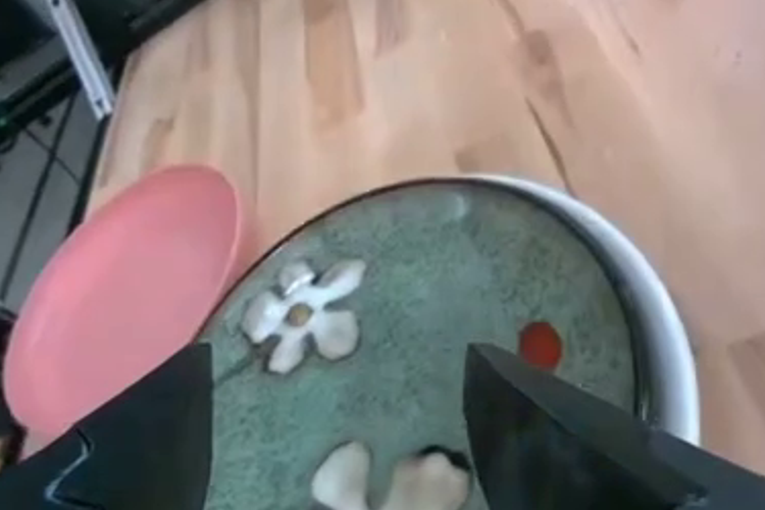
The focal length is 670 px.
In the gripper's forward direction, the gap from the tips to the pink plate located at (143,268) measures 13 inches.
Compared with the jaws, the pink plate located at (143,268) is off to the left.
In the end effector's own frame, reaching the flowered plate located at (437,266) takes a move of 2 inches to the right, 2 inches down and 7 inches forward.
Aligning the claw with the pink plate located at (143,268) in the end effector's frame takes 5 inches to the left and 4 inches down.
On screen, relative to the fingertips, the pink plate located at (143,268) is higher.
